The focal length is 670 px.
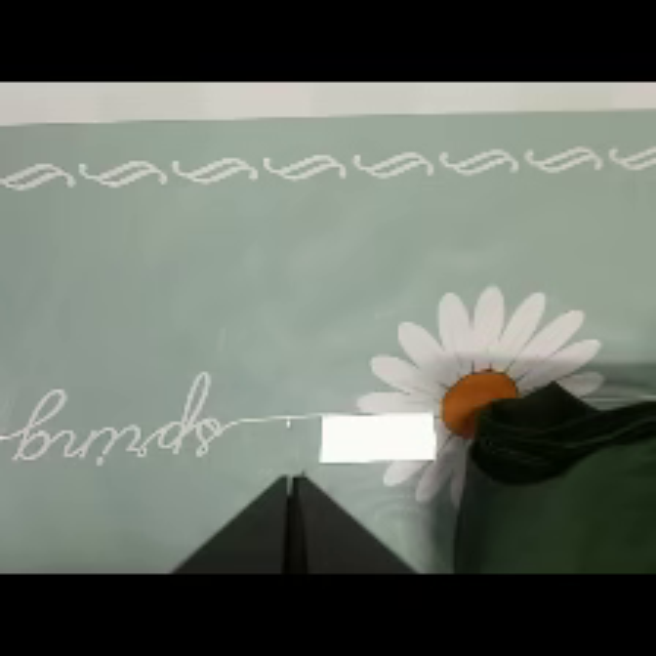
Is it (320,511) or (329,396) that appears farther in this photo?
(329,396)

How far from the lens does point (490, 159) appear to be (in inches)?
11.80

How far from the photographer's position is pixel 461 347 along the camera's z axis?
1.123 ft

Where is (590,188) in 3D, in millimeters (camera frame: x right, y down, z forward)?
(141, -81, 312)

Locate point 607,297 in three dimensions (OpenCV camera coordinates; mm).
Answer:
(163, -34, 340)

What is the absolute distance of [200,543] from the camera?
38.5 centimetres

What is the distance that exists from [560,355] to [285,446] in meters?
0.152

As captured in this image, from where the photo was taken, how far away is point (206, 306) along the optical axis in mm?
313

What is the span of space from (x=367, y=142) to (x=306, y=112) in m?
0.030

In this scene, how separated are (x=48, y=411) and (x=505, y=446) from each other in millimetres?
218

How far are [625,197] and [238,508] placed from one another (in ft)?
0.825

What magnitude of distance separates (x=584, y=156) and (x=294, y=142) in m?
0.133

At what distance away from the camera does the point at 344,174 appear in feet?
0.964

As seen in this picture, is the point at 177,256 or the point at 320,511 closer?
the point at 320,511

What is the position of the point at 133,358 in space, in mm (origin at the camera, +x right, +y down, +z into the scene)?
(-72, -3, 319)

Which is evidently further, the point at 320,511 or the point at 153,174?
the point at 153,174

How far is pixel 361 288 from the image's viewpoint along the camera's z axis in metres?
0.320

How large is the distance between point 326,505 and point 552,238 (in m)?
0.215

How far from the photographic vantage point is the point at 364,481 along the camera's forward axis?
0.374 meters

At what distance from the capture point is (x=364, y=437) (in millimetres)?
360

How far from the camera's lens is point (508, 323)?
13.36 inches
